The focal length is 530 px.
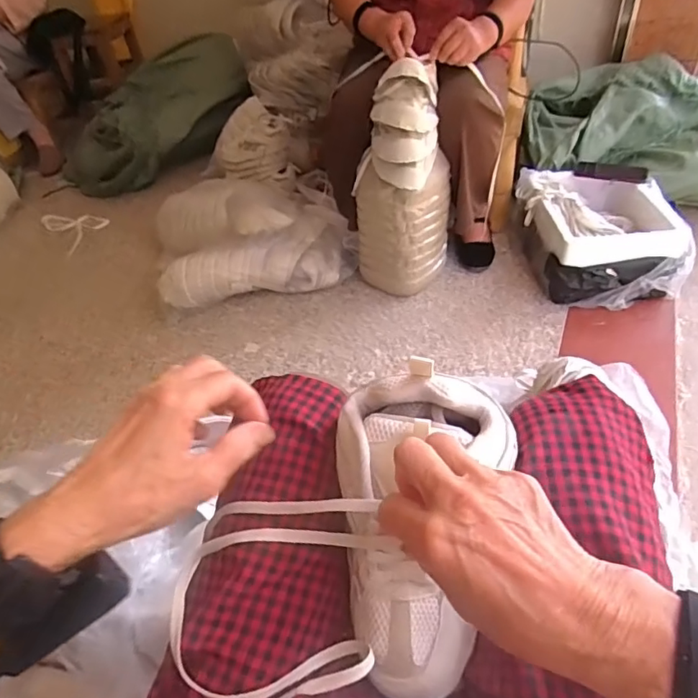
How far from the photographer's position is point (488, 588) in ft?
0.824

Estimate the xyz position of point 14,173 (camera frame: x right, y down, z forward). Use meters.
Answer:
(-1.249, -0.655, 1.965)

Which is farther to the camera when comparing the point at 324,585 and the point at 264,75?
the point at 264,75

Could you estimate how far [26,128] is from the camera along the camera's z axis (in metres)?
1.980

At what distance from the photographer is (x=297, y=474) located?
38.0 centimetres

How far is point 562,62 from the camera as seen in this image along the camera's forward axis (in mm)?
1702

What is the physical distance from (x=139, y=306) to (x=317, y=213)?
1.675 ft

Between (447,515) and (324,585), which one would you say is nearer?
(447,515)

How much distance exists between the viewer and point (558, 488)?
0.352 meters

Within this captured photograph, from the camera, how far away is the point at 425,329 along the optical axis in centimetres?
115.1

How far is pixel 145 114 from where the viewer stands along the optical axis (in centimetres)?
169.6

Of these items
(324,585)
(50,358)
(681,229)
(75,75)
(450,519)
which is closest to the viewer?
(450,519)

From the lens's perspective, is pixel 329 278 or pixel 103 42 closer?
pixel 329 278

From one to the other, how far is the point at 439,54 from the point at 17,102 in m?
1.694

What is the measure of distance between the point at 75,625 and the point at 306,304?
101.2cm

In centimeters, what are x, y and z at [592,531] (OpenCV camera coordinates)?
(15.3, 11.5, 33.1)

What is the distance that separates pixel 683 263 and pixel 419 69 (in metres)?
0.664

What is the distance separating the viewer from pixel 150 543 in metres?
0.641

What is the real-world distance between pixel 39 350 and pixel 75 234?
0.550 m

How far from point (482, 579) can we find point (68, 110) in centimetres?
243.8

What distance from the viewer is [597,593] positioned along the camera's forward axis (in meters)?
0.243

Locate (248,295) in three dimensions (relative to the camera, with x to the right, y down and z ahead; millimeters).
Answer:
(-255, -136, 1333)

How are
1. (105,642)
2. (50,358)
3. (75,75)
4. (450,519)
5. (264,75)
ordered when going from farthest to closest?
(75,75) > (264,75) > (50,358) > (105,642) > (450,519)
